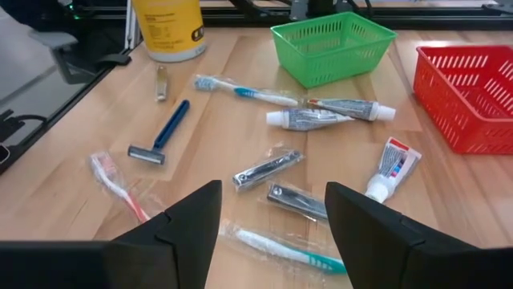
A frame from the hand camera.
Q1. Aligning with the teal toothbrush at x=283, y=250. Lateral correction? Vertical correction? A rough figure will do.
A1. You'd go 1 centimetre to the right and 9 centimetres down.

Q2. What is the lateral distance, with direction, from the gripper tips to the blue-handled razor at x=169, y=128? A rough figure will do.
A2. I'd say 11 centimetres to the left.

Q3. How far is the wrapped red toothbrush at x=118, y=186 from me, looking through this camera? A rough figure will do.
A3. About 26 centimetres from the camera.

